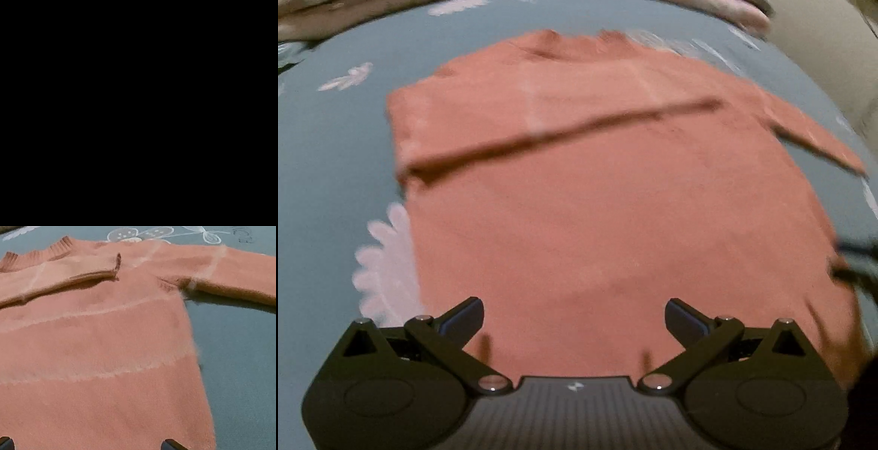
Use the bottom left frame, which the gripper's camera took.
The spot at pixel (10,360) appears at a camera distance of 243 millimeters.
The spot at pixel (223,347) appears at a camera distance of 222 millimeters.
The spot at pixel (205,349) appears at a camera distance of 223 millimeters.
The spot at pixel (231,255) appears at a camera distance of 334 millimeters.
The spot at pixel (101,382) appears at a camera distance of 206 millimeters.
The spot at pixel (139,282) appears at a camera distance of 309 millimeters.
